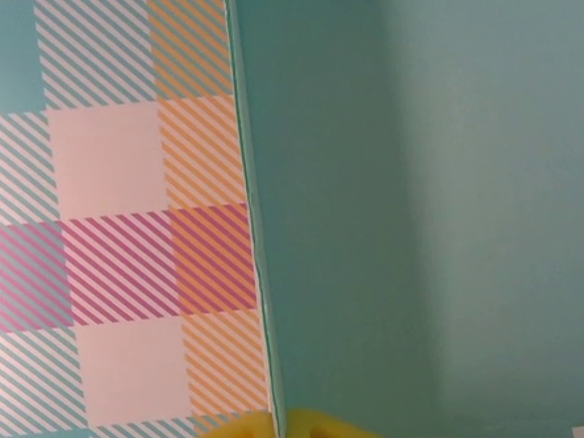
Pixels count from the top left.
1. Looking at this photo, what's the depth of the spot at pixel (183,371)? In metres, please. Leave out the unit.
0.423
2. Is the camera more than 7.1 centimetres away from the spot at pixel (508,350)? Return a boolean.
true
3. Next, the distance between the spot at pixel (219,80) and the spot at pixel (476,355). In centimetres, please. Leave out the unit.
32.9
